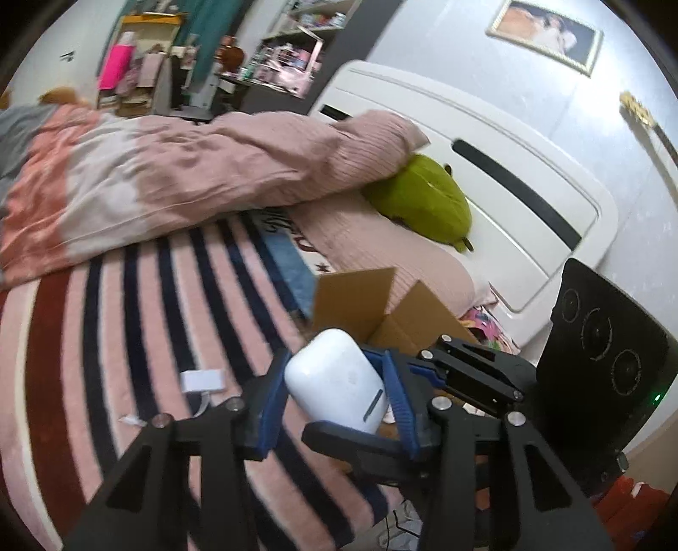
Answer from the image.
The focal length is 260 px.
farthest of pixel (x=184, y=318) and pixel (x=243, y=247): Pixel (x=243, y=247)
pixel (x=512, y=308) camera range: 0.65m
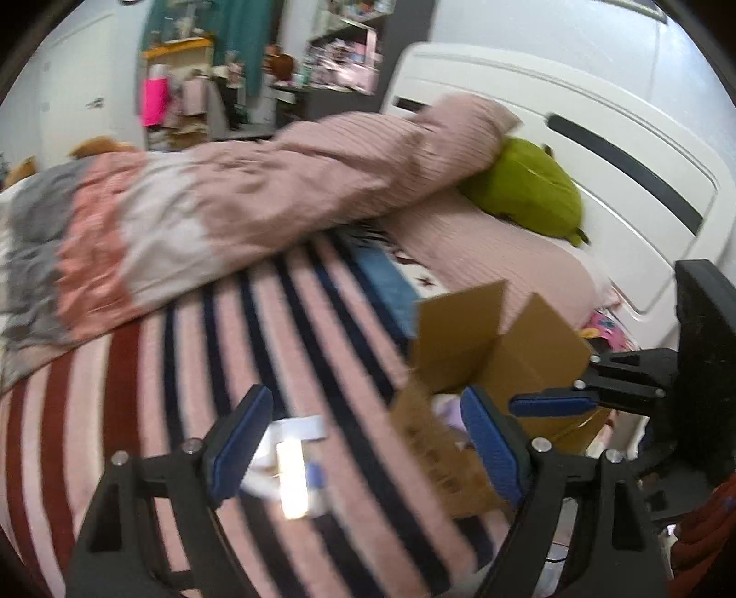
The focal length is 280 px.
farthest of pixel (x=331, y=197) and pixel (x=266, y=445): Pixel (x=331, y=197)
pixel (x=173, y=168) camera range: 0.40m
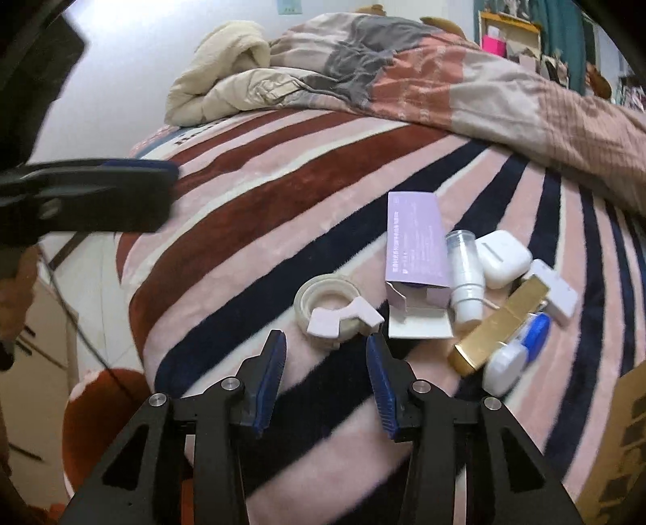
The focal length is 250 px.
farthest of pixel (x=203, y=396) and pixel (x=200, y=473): Pixel (x=203, y=396)
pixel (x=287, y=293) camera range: 0.16m
